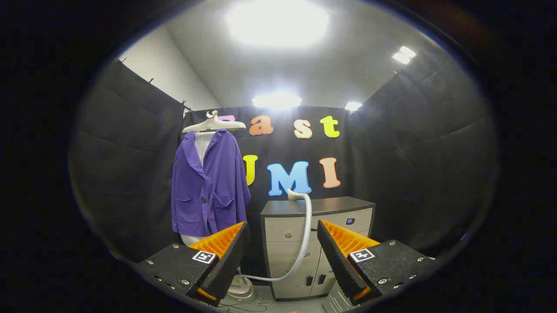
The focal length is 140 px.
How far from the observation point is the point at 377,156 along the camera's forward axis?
89.8cm

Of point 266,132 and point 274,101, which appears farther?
point 274,101

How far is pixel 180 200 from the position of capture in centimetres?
52.6

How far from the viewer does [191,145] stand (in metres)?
0.590

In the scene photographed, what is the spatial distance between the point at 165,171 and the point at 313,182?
4.213ft

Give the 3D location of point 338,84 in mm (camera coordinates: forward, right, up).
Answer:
(2316, 1116, 1811)

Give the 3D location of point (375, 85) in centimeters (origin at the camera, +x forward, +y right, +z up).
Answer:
(209.3, 193.3, 183.7)

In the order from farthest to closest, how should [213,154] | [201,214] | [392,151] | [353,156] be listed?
[353,156] > [392,151] > [213,154] > [201,214]

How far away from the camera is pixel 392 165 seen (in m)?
0.737

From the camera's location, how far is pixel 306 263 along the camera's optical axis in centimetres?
50.5

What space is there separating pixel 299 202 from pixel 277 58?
7.913ft

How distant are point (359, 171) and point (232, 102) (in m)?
3.308

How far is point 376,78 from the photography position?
184.3cm

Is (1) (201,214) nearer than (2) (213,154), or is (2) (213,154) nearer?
(1) (201,214)

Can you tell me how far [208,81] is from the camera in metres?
2.147

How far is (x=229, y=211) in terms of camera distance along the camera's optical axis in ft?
1.781

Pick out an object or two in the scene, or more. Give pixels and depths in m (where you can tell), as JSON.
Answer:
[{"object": "pale hanger", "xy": [214, 124]}, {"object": "floor", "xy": [243, 307]}, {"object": "white form", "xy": [202, 145], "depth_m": 0.619}, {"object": "cabinet", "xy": [318, 248], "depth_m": 0.522}]

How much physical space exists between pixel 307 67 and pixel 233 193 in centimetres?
253.9
